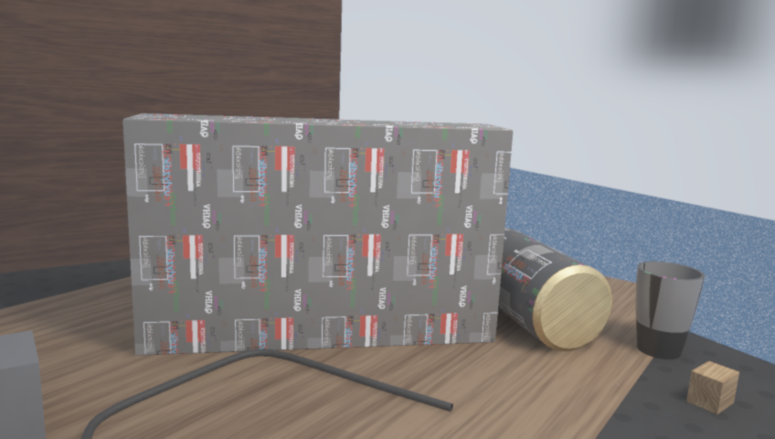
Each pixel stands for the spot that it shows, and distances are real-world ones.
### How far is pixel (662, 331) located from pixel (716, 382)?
about 7.1 cm

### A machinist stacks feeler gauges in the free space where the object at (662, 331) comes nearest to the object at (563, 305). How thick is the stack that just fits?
about 1.8 cm

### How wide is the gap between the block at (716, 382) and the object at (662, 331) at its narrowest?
about 4.2 cm

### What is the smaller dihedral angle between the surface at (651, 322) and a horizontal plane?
about 82 deg

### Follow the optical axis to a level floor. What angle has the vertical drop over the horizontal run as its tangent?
about 13 deg

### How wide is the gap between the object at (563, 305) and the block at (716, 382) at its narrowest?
about 7.4 cm

